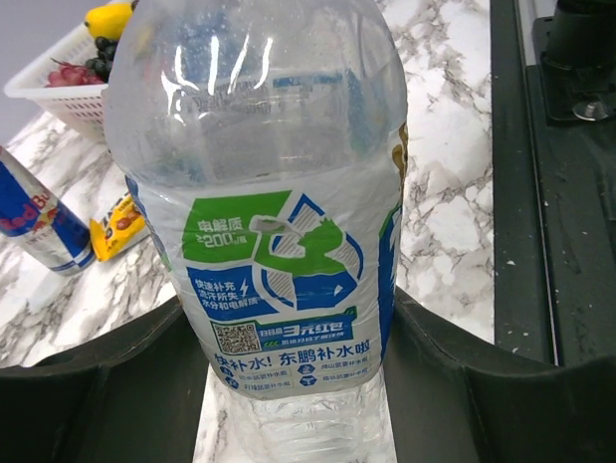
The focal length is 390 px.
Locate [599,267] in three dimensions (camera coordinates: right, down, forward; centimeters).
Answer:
(20.5, 2.5, 26.7)

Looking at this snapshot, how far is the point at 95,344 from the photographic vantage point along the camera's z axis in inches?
3.40

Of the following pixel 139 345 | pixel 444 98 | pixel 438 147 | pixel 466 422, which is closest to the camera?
pixel 466 422

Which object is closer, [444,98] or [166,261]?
[166,261]

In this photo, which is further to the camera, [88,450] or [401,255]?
[401,255]

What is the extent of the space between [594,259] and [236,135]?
0.30 meters

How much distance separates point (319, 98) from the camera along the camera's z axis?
0.228 feet

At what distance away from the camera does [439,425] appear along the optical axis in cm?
7.4

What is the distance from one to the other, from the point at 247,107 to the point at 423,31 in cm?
55.1

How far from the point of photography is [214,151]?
0.07m

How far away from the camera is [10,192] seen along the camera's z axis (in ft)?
1.05

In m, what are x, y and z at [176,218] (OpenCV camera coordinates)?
(-0.025, -0.002, 0.074)

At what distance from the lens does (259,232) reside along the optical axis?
7.6cm

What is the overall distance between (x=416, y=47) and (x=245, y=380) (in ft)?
1.70

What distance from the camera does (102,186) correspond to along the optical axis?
480 mm

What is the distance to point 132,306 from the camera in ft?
1.14

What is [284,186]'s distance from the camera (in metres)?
0.07

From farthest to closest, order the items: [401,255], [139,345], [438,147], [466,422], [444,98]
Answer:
[444,98] → [438,147] → [401,255] → [139,345] → [466,422]

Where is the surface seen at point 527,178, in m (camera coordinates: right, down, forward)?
(0.194, -0.047, 0.340)

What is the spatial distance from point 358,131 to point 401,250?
25.4 centimetres

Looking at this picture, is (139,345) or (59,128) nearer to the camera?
(139,345)

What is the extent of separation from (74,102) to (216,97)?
1.533 feet

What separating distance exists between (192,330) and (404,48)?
0.51m
